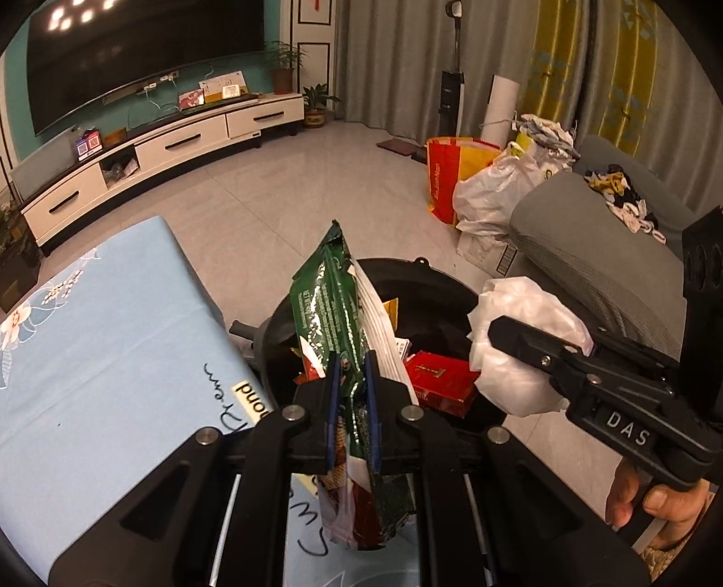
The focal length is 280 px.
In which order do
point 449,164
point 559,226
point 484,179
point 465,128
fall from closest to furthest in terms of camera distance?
point 559,226 → point 484,179 → point 449,164 → point 465,128

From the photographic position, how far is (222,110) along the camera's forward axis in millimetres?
1298

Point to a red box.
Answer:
(442, 382)

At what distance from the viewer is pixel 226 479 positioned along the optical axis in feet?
0.196

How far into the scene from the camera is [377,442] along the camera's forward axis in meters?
0.072

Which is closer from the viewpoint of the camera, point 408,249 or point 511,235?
point 511,235

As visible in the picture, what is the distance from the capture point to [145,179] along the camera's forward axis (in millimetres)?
1186

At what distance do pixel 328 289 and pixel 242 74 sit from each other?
86.04 inches

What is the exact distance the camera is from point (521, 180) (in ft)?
2.327

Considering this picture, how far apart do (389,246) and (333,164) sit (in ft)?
2.626

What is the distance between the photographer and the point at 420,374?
0.894 ft

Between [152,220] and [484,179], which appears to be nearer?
[152,220]

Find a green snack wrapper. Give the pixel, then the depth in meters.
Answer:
(330,316), 0.124 meters

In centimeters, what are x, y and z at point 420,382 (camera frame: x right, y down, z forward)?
(5.8, 8.7, 26.0)

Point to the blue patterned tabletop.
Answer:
(103, 343)

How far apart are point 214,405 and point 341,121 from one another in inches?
102.93

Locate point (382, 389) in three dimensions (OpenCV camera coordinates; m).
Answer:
(0.007, 0.033, 0.093)

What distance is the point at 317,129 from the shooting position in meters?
1.974

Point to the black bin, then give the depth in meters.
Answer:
[435,280], 0.301 meters

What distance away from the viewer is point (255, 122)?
151.1cm

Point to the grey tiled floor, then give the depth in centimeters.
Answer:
(294, 189), 126.0 centimeters

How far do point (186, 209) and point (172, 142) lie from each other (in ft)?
1.792
